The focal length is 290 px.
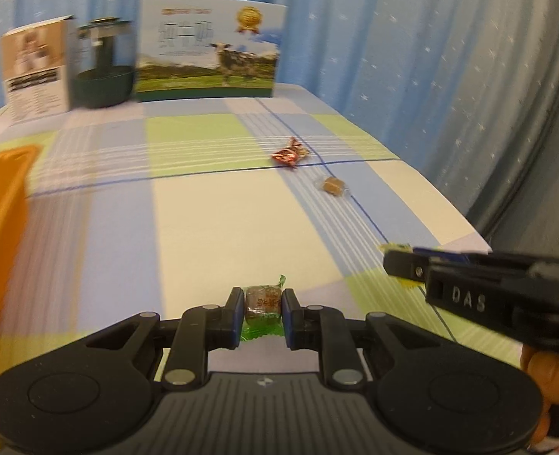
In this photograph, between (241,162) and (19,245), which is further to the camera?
(241,162)

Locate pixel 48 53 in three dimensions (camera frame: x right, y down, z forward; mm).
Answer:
(-395, -302, 301)

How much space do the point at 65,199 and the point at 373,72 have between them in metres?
0.807

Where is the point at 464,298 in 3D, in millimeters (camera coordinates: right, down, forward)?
(87, 33, 111)

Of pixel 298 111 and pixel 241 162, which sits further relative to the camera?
pixel 298 111

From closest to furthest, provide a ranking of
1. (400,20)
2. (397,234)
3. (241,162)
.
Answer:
(397,234)
(241,162)
(400,20)

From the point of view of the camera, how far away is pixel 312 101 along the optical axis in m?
0.589

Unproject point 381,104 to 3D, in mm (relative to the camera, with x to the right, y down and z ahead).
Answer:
(315, -370, 780)

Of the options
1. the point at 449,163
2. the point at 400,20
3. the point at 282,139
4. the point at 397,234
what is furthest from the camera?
the point at 449,163

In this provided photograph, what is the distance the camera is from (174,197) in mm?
275

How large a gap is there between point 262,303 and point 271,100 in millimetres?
503

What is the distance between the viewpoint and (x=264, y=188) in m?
0.314

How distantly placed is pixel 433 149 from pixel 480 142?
0.196 meters

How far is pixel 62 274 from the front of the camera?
0.592 feet

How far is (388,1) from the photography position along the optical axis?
56.2cm

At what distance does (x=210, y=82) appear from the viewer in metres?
0.486

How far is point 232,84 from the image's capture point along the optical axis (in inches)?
19.93

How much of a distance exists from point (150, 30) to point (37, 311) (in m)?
0.461

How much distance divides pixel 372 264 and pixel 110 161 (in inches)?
12.42

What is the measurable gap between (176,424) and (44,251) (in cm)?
23.8

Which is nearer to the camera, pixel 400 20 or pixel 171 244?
pixel 171 244

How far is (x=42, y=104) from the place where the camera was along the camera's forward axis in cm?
35.4

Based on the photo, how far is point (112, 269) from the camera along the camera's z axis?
199 mm
